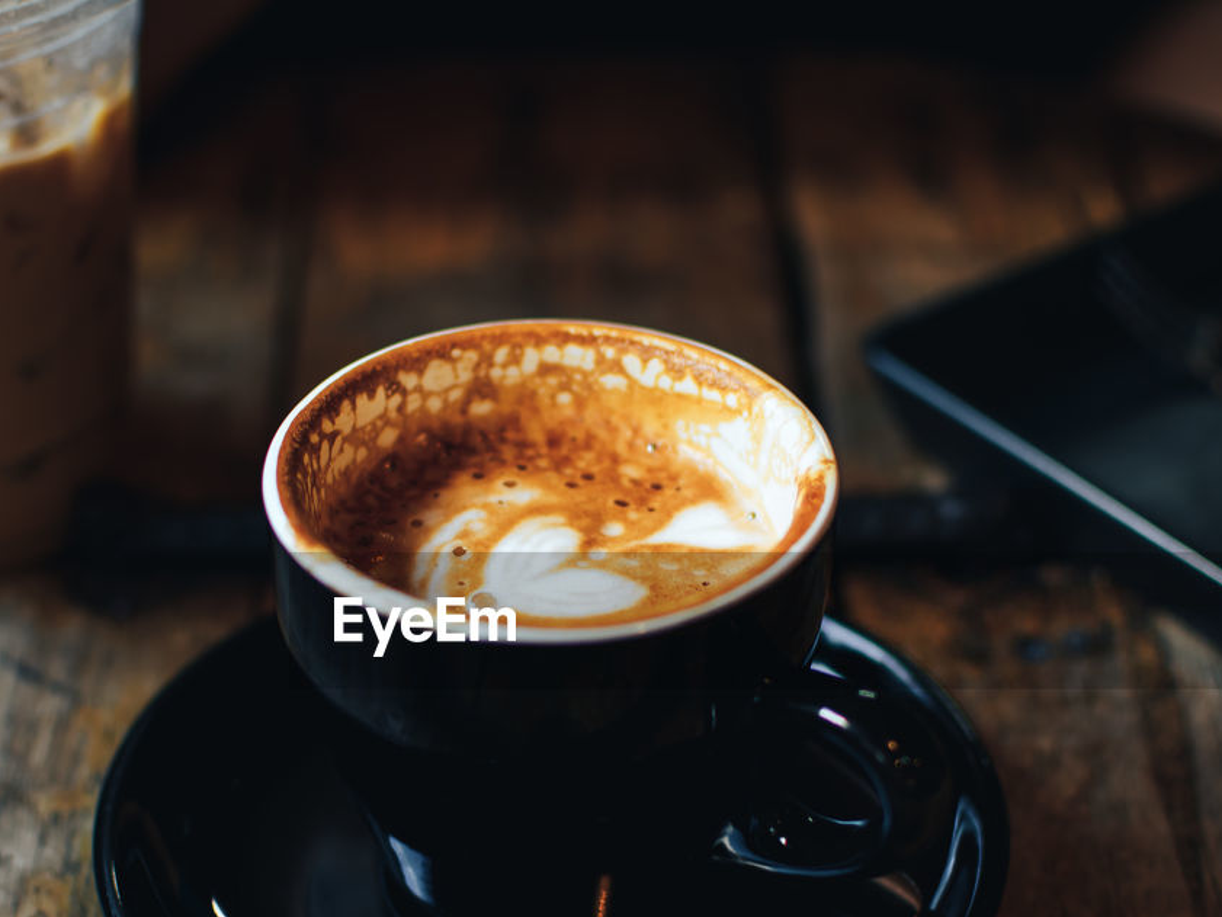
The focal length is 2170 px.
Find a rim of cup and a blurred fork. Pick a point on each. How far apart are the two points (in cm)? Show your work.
Rim of cup: pixel (536, 635), depth ≈ 30.6 cm
Blurred fork: pixel (1184, 329), depth ≈ 53.0 cm
Difference in the image plane ≈ 17.1 cm
Depth difference = 53.0 - 30.6 = 22.4 cm
Straight-line distance = √(difference in the image plane² + depth difference²) = √(17.1² + 22.4²) = 28.2 cm
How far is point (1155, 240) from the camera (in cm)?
54.7
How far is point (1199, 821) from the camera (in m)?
0.400
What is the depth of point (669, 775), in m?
0.327
